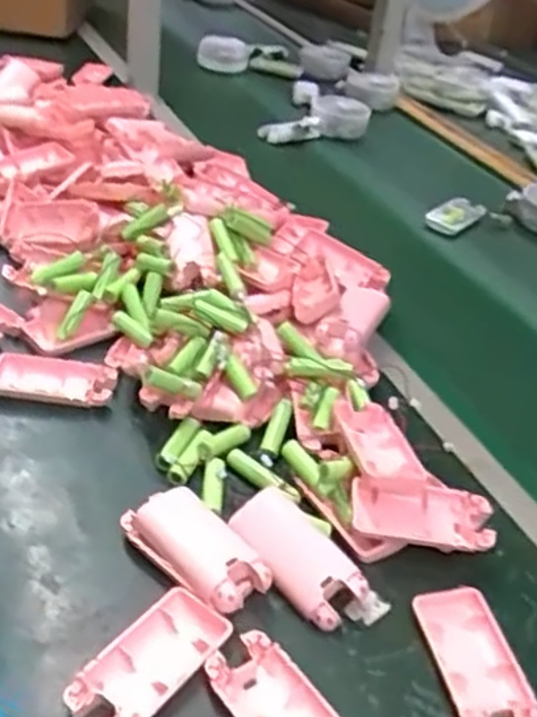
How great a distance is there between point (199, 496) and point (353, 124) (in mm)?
869

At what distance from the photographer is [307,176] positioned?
1.16 metres

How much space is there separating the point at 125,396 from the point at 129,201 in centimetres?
23.4

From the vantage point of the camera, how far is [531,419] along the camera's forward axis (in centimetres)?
76.8

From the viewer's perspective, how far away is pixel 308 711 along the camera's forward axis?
1.434 feet

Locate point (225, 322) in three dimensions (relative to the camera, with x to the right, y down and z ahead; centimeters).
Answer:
(-3.5, -2.9, 66.0)

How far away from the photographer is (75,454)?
58.8 centimetres

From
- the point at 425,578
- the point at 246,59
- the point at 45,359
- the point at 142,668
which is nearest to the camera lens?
the point at 142,668

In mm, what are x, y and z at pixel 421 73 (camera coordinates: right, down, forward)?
(296, -551, 1543)

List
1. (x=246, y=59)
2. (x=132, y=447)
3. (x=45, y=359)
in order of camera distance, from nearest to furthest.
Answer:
(x=132, y=447) → (x=45, y=359) → (x=246, y=59)

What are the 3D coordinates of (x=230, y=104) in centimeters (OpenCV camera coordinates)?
(-6.6, -44.8, 141.3)

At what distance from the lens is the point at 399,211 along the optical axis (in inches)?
40.58

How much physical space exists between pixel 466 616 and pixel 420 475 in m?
0.10

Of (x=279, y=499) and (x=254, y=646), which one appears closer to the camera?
(x=254, y=646)

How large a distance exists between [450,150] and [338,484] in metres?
0.88

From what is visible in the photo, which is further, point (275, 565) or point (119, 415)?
point (119, 415)

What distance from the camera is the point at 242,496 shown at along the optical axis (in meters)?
0.56

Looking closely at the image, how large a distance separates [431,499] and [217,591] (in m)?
0.17

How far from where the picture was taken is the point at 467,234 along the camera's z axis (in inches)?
39.44

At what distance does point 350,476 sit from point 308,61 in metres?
1.24

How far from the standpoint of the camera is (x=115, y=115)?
953mm

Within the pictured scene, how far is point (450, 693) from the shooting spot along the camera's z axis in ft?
1.48

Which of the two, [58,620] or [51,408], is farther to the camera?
[51,408]
